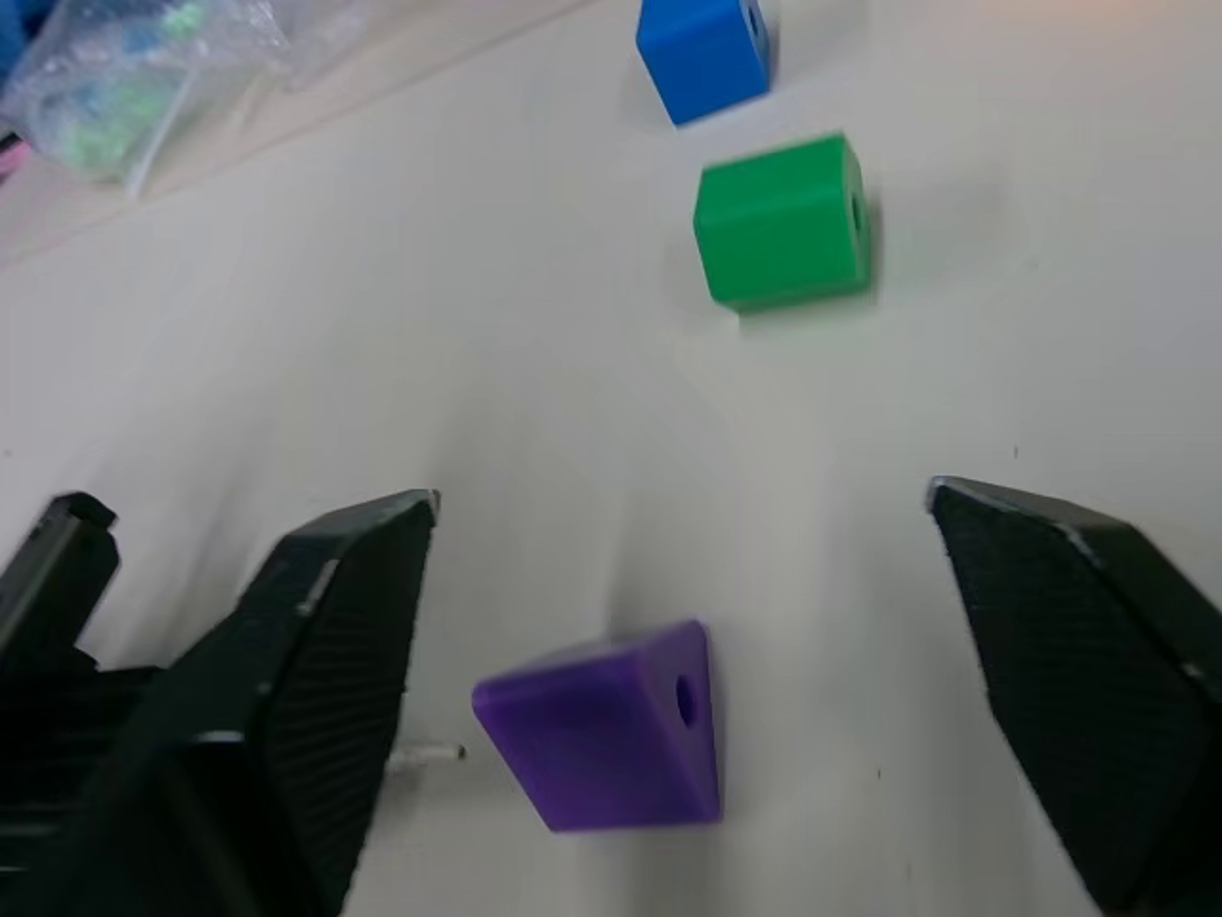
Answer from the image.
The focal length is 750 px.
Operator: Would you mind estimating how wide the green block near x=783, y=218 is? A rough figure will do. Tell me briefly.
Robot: About 4 centimeters, judging by the image.
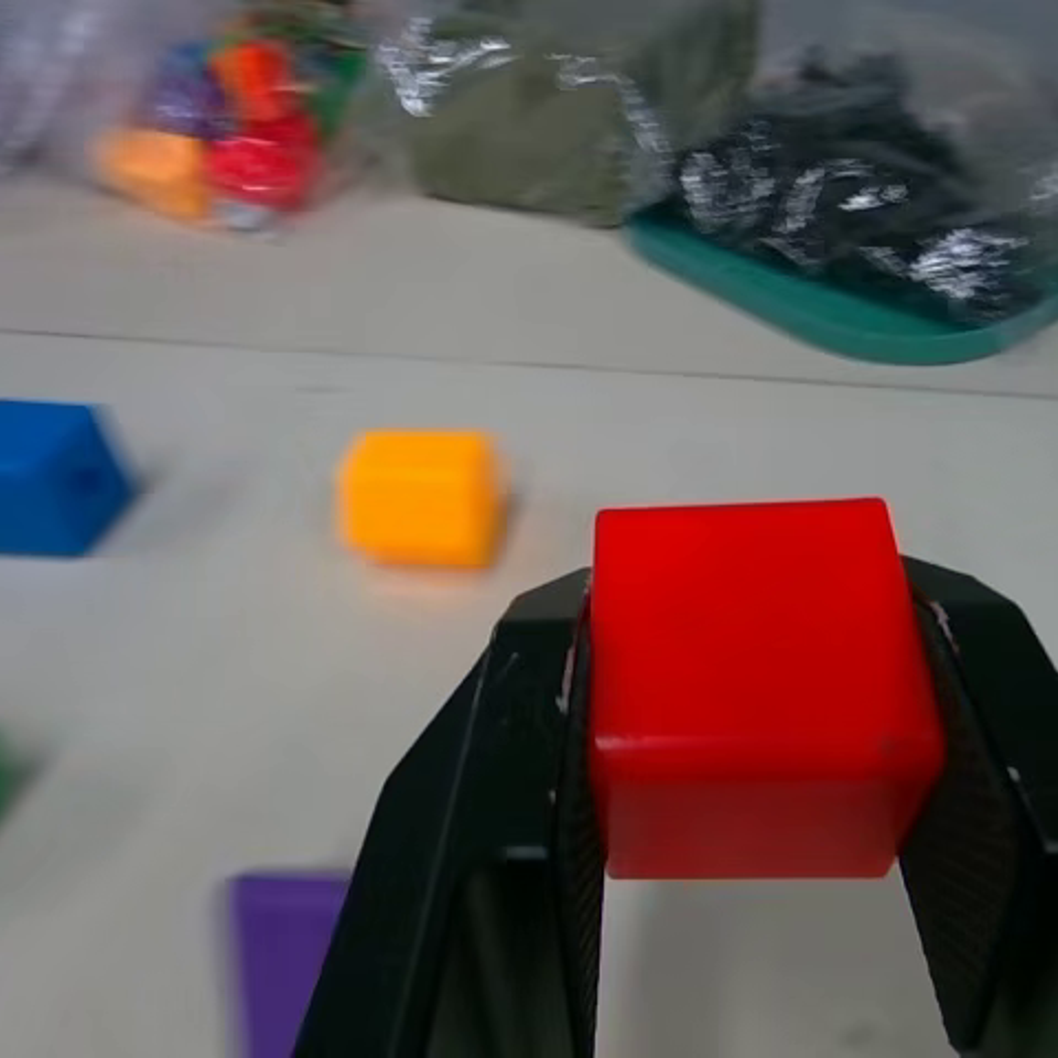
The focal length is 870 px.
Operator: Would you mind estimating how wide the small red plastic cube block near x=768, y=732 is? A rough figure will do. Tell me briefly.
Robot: About 3 centimeters, judging by the image.
